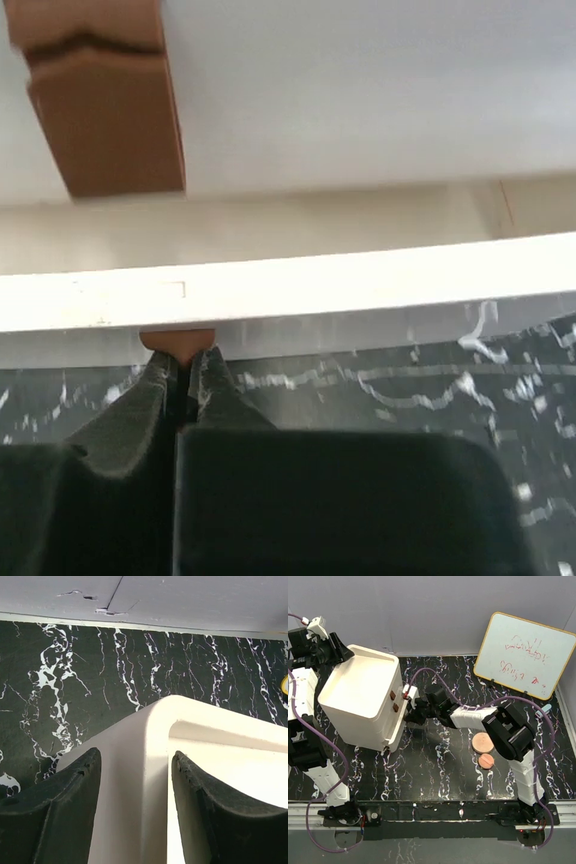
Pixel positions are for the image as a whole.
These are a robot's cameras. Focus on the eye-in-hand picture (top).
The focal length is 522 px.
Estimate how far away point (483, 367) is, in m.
0.19
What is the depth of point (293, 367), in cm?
19.0
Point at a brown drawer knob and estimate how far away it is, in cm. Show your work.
Pixel: (179, 340)
Endpoints: (150, 349), (212, 347)
Size in pixels = √((212 − 150)² + (349 − 347)²) = 62 px
True size ≈ 1.6 cm
Distance = focal length × true size / size in pixels = 522 × 1.6 / 62 = 13.5 cm
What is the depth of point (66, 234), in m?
0.20
